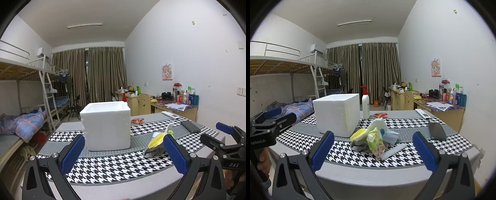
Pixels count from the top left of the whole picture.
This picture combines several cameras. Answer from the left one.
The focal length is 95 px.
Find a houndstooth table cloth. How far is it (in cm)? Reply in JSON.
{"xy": [115, 166], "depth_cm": 26.0}
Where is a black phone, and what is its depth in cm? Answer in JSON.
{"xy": [190, 126], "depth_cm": 45.1}
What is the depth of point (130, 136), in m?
0.442
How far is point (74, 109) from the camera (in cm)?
298.4
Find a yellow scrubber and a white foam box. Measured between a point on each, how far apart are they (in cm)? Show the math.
Yellow scrubber: at (155, 140), depth ≈ 27.2 cm
White foam box: at (106, 125), depth ≈ 31.3 cm
Difference across the image ≈ 16.2 cm
Depth difference = 31.3 - 27.2 = 4.1 cm
Total distance = √(difference across the image² + depth difference²) = √(16.2² + 4.1²) = 16.7 cm
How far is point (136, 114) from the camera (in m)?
2.130
